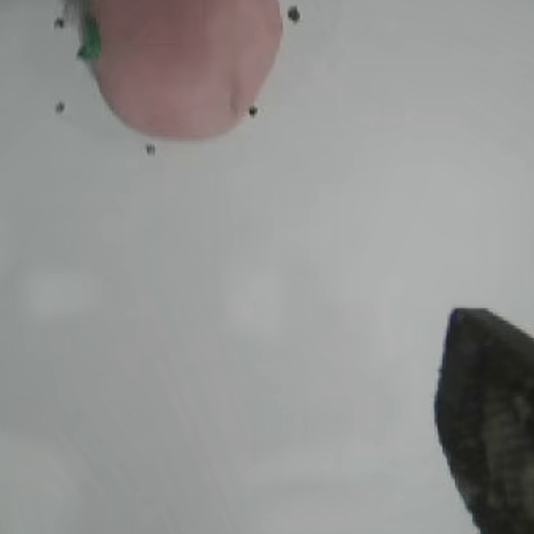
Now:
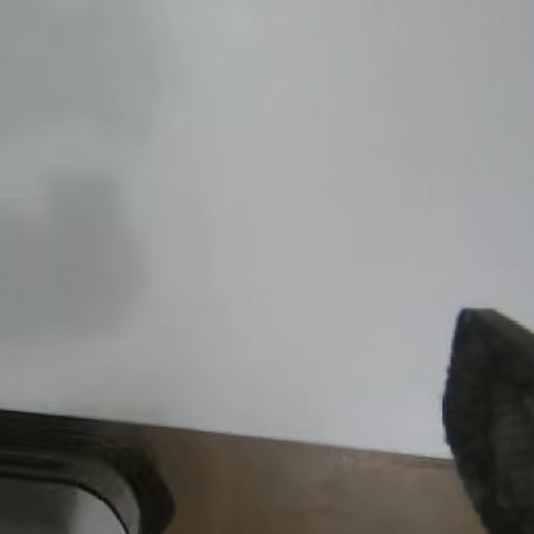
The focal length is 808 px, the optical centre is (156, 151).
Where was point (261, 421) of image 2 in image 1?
out of view
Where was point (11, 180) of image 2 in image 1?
out of view
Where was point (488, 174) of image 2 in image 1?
out of view
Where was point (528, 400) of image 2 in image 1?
on the gripper
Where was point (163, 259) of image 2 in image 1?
out of view
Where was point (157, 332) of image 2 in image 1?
out of view
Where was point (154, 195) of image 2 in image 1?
out of view
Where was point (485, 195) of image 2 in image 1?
out of view
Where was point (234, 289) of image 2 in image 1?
out of view
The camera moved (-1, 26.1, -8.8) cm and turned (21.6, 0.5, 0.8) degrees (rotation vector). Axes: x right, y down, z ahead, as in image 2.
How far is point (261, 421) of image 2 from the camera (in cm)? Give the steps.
Same point in image 1: out of view, so can't triangulate
Depth: about 30.1 cm
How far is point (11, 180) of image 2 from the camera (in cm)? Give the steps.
Same point in image 1: out of view, so can't triangulate
Depth: about 32.3 cm
